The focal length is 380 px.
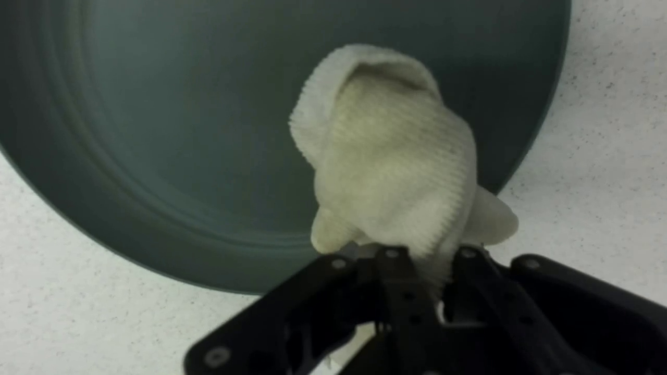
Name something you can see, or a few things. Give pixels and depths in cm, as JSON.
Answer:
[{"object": "cloth", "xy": [396, 156], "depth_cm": 12.9}]

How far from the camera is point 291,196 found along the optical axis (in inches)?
9.31

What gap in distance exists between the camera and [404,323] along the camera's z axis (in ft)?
0.29

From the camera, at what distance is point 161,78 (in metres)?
0.19

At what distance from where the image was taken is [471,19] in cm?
18.5

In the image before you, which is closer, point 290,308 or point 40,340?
point 290,308

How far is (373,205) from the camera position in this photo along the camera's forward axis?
136mm

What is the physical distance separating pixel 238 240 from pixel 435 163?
0.16 m

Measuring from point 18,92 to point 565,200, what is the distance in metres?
0.32

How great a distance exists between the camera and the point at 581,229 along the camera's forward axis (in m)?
0.28

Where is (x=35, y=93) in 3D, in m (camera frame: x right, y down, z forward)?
(-0.140, -0.044, 0.179)

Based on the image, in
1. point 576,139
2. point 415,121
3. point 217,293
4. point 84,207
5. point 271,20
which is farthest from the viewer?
point 217,293

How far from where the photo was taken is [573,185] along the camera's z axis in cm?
25.8

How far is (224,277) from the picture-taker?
23.8 centimetres

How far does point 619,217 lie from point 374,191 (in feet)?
0.80

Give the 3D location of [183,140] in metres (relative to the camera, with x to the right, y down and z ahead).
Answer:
(-0.083, -0.026, 0.209)

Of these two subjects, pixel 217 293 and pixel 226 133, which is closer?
pixel 226 133

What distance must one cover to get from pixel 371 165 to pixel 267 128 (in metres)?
0.10
